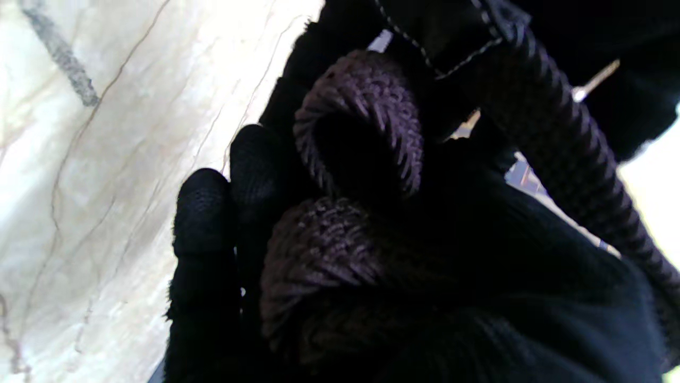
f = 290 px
Query: How far does the camera sit from point (188, 223), in inches? Format: JSON
Result: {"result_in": 4}
Query: Which is farther from the spot the photo was taken from, point (160, 202) or point (671, 114)? Format: JSON
Result: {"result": "point (160, 202)"}
Query: What's the distance from my viewpoint to point (160, 79), in inches? Format: JSON
Result: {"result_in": 7}
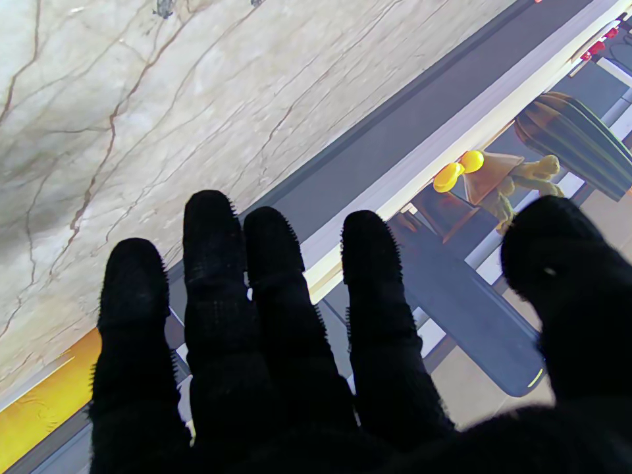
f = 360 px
Query: How far does the camera sit from point (192, 37), in inches? Format: JSON
Result: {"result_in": 7}
Query: Which is farther from the spot the photo was taken from, point (205, 98) or point (112, 33)? Format: JSON
Result: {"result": "point (205, 98)"}
Query: What's the distance from my viewpoint to point (320, 70), in inches? Format: JSON
Result: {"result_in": 12}
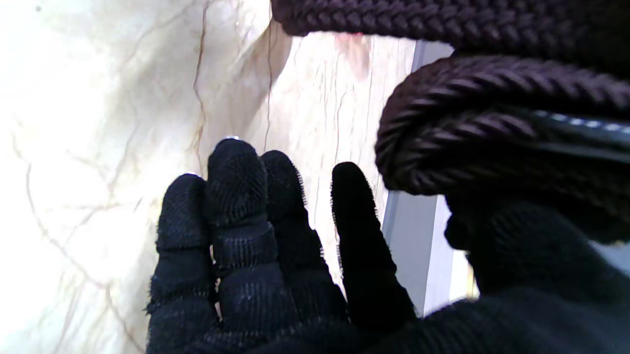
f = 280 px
Query: How far does the camera sit from point (182, 71), in inches? Format: JSON
Result: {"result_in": 7}
Query: Which is farther from the spot the photo was taken from, point (180, 158) or point (91, 33)? Format: JSON
Result: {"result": "point (180, 158)"}
Query: What's the distance from my viewpoint to point (40, 333), in inches? Format: JSON
Result: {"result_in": 5}
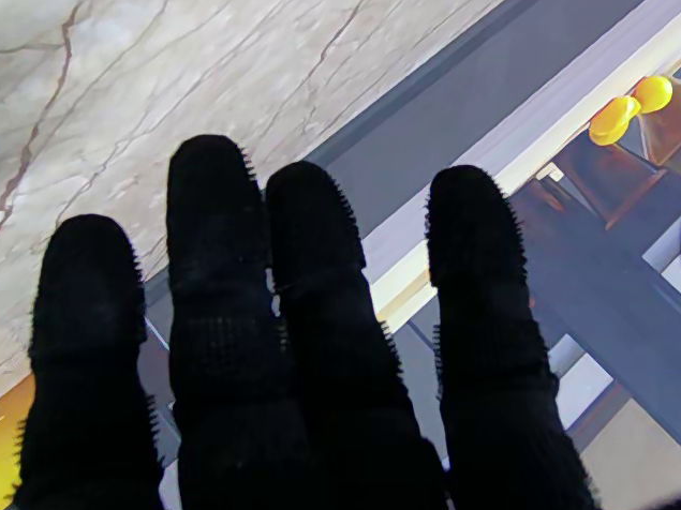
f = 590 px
Query: How far does the camera sit from point (565, 384), in inches? Format: JSON
Result: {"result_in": 17}
Query: Which is farther from the spot the photo was taken from, point (187, 57) or point (107, 29)? Format: JSON
Result: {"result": "point (187, 57)"}
Query: What's the distance from my viewpoint to point (565, 350), in inches? Format: JSON
Result: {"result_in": 17}
